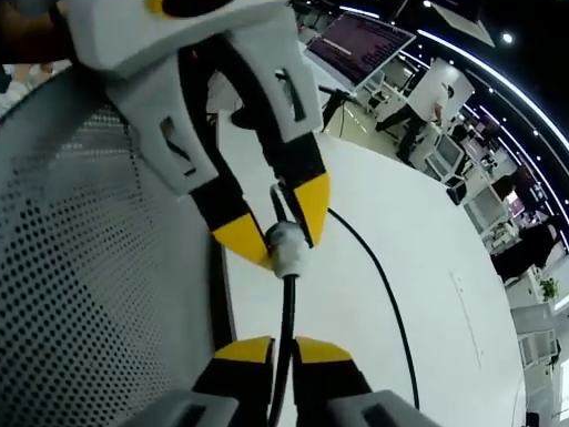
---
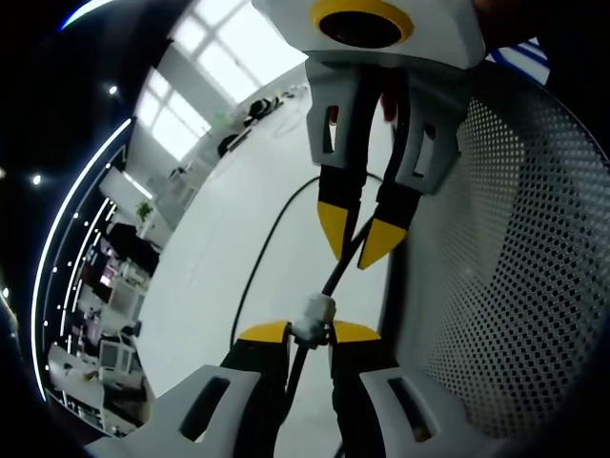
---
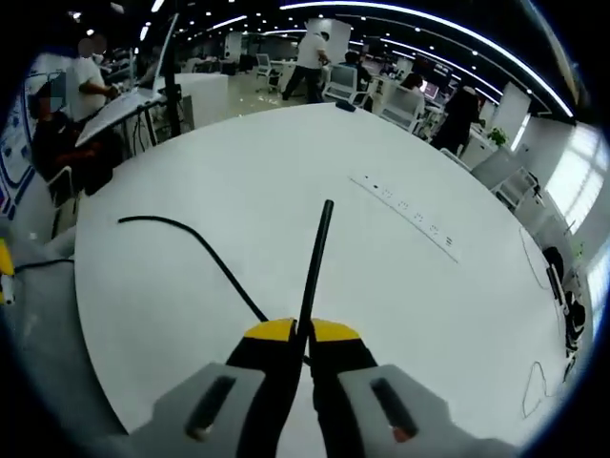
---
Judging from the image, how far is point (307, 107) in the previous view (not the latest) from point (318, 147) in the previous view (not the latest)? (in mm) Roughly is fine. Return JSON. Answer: {"answer_mm": 982}
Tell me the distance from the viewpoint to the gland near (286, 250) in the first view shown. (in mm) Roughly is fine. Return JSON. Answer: {"answer_mm": 125}
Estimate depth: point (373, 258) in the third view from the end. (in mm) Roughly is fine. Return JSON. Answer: {"answer_mm": 396}
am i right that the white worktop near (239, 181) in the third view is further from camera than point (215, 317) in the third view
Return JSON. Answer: {"answer": true}
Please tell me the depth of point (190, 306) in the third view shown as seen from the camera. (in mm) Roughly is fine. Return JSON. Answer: {"answer_mm": 208}
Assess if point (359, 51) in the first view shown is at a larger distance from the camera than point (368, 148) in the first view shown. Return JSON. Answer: {"answer": false}
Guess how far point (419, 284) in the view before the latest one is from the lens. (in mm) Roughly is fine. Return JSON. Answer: {"answer_mm": 220}
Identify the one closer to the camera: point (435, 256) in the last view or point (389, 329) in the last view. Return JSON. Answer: {"answer": "point (389, 329) in the last view"}
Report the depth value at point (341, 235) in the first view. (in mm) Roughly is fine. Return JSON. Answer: {"answer_mm": 399}
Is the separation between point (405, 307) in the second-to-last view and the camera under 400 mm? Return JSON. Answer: {"answer": true}
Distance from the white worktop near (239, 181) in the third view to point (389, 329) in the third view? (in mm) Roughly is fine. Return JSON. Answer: {"answer_mm": 355}
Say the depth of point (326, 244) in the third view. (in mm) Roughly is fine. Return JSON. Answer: {"answer_mm": 296}
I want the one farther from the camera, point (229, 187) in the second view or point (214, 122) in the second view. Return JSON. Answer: {"answer": "point (214, 122) in the second view"}
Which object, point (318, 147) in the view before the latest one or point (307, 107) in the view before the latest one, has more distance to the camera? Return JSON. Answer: {"answer": "point (307, 107) in the view before the latest one"}
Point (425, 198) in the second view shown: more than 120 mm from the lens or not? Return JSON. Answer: {"answer": true}
